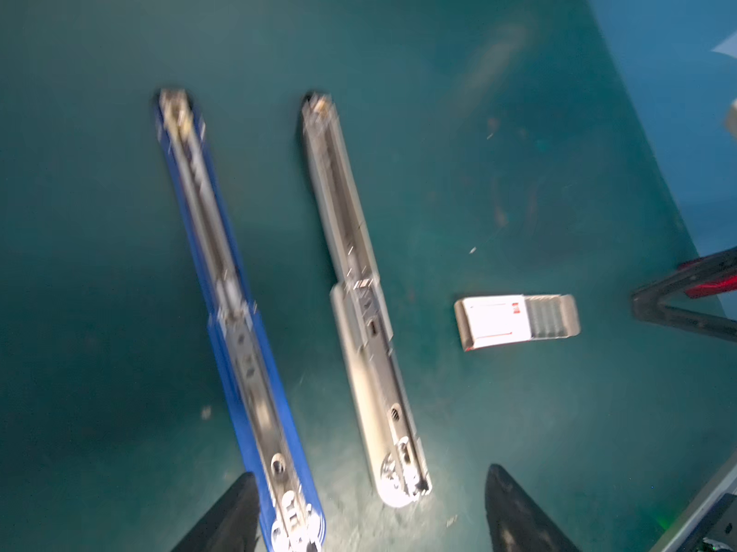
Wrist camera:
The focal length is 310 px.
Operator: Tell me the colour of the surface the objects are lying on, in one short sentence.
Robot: The surface is dark teal green.
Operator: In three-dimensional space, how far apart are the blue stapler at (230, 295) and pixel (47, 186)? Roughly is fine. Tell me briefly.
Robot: About 0.12 metres.
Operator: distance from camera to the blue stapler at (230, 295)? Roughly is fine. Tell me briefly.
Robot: Somewhere near 0.18 metres.
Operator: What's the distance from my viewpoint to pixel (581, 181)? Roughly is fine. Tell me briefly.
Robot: Depth: 0.38 metres.
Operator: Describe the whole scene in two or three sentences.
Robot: Two opened-out staplers, one with a blue body and one with a pale body, lie side by side on a dark green surface. To their right is a small, partly open box, and dark gripper fingertips show at the bottom edge. A dark, angled object with something red beside it pokes in from the right, and there is a blue area in the upper right corner.
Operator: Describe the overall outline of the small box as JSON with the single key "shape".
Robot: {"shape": "rectangular"}
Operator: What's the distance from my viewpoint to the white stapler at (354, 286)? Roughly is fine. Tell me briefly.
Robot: 0.21 metres or so.
